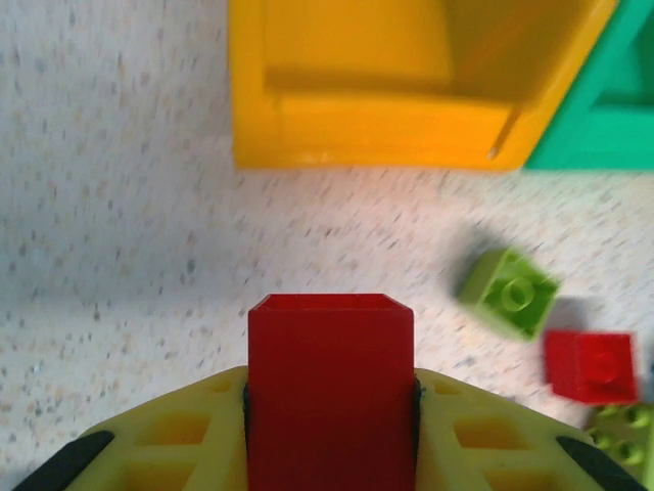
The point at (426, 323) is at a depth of 0.19 m.
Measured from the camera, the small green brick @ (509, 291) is 0.18 m away.
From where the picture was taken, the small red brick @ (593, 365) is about 0.18 m away.
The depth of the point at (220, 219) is 0.17 m.
